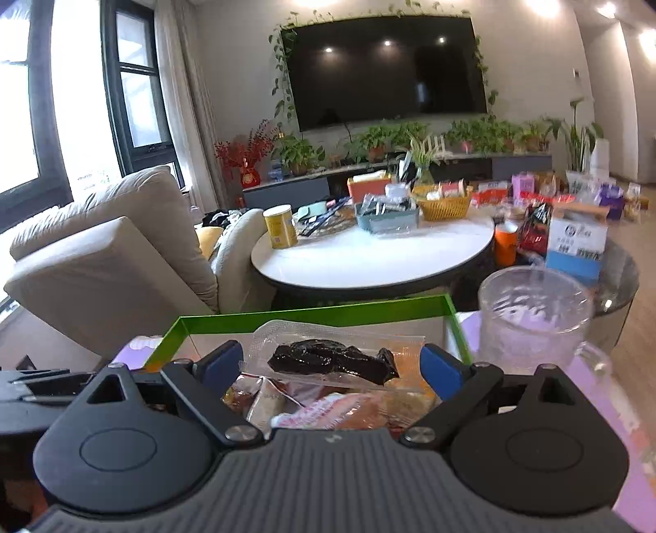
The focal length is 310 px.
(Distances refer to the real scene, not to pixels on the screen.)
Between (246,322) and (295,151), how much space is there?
6.911ft

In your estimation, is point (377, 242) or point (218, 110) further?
point (218, 110)

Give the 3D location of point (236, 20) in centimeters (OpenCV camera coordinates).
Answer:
(-77.3, -206.5, 176.3)

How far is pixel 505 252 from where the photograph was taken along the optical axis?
0.720 m

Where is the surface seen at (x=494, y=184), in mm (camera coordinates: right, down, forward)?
(1255, -678, 2042)

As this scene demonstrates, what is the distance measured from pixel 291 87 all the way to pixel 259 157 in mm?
622

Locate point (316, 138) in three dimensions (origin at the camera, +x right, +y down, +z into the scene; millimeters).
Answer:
(-118, -1058, 2243)

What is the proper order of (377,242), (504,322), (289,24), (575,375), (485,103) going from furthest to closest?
(485,103), (289,24), (377,242), (575,375), (504,322)

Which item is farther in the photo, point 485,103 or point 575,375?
point 485,103

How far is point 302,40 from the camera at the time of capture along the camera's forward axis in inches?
72.75

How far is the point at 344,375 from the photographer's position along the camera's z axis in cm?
13.7

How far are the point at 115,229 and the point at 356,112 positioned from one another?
2.142 m

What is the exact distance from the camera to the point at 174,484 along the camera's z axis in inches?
1.47

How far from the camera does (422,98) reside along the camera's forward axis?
2035 millimetres

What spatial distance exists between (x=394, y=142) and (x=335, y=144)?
0.465 m

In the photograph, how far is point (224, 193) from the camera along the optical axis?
2281mm

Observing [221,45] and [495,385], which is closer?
[495,385]

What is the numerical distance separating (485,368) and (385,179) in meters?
1.097

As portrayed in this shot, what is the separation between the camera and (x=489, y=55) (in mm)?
1800

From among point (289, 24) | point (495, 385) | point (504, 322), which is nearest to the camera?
point (495, 385)

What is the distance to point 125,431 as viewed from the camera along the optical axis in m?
0.047

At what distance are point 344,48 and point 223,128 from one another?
116.7cm

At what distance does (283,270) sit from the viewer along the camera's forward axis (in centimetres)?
75.2
